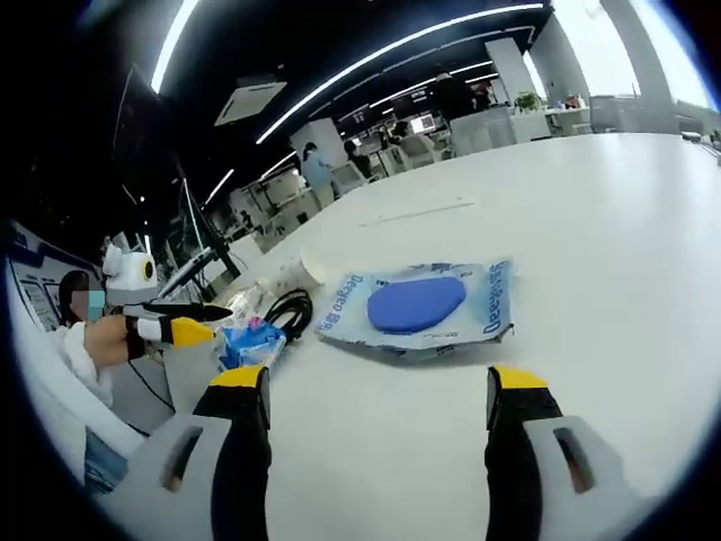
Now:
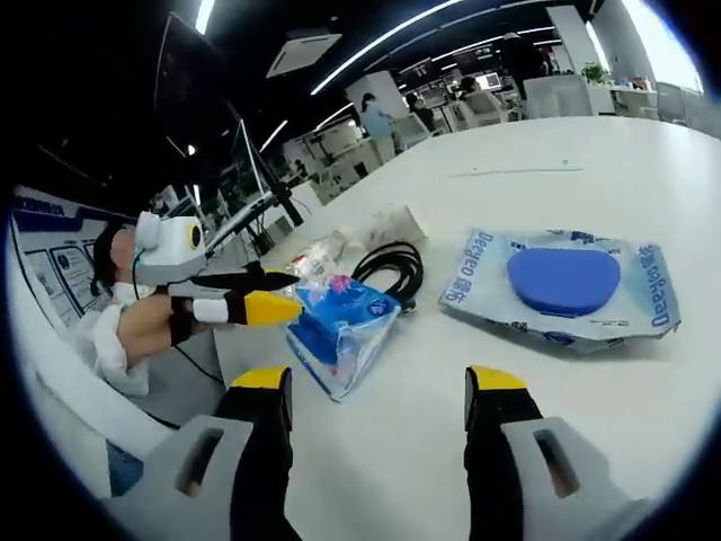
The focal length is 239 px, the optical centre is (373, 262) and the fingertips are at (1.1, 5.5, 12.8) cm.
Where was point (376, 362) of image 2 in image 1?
[271, 380]
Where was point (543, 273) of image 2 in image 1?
[394, 302]
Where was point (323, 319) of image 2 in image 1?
[235, 348]
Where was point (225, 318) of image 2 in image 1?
[159, 337]
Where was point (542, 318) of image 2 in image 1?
[383, 337]
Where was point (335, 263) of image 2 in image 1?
[255, 309]
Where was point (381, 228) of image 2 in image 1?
[284, 278]
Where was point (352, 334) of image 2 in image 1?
[248, 354]
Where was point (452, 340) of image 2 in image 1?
[322, 359]
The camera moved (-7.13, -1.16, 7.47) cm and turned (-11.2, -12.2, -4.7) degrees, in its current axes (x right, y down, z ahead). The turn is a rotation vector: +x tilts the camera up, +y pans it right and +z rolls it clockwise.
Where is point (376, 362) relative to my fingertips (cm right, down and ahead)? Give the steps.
Same point in image 1: (271, 380)
Lens distortion: too large to triangulate
Depth by eye ~ 19.6 cm
Right of the camera ~ 0.3 cm
Down from the camera ~ 8.7 cm
From the fingertips = (right, down, depth) - fingertips = (0.3, 8.7, 19.6) - (1.1, 5.5, 12.8) = (-0.8, 3.2, 6.8) cm
If I closed now, would that point be between the fingertips? no
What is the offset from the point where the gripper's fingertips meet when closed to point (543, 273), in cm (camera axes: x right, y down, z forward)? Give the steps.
Same point in image 1: (394, 302)
Lens distortion: too large to triangulate
Depth by eye ~ 16.1 cm
Right of the camera ~ 14.1 cm
Down from the camera ~ 0.9 cm
From the fingertips = (right, down, depth) - fingertips = (14.1, 0.9, 16.1) - (1.1, 5.5, 12.8) = (13.0, -4.6, 3.3) cm
If I closed now, would that point be between the fingertips? no
